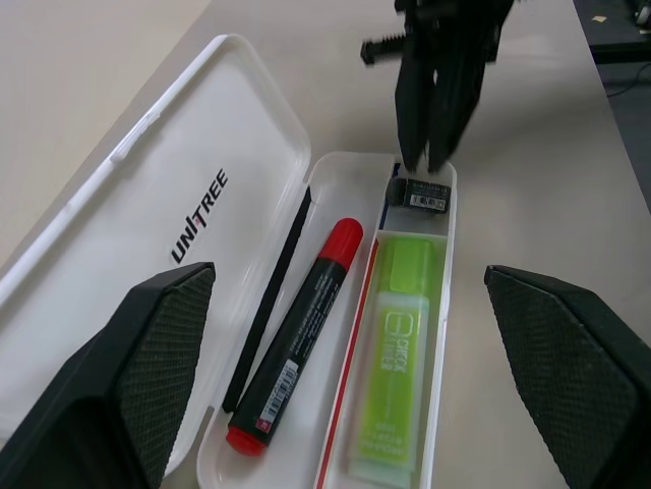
Depth difference? point (294,221) vs. point (427,409). (in centimetres) Number only. 8.7
How far do you reckon point (459,214) is from point (173,309)? (in centimetres) Number only. 20.4
Does the gap between the lens and point (244,339) exceed 50 cm? (Y/N) N.
When you look at this picture and think about how far things are from the camera, which would you say is nearer, point (407,405) or point (413,211)? point (407,405)
Point (407,405) to point (413,211), how far? (in centimetres) Number only. 11.8
Tell me which of point (459,214) and point (173,309) sits nearer to the lens. point (173,309)
Quick check: how far is point (244,339) from point (427,409)? (in centimetres) Number only. 10.6
